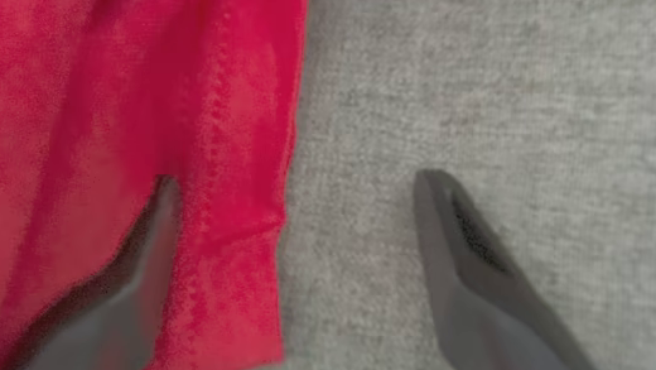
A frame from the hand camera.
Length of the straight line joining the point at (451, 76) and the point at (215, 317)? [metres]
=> approximately 0.053 metres
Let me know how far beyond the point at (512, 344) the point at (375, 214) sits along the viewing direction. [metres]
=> approximately 0.023 metres
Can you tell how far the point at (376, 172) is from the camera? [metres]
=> approximately 0.100 metres
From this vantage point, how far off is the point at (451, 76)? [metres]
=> approximately 0.099 metres
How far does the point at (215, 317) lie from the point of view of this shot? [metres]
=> approximately 0.099 metres
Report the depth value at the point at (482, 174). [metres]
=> approximately 0.095 metres
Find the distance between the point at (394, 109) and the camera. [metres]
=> approximately 0.101 metres
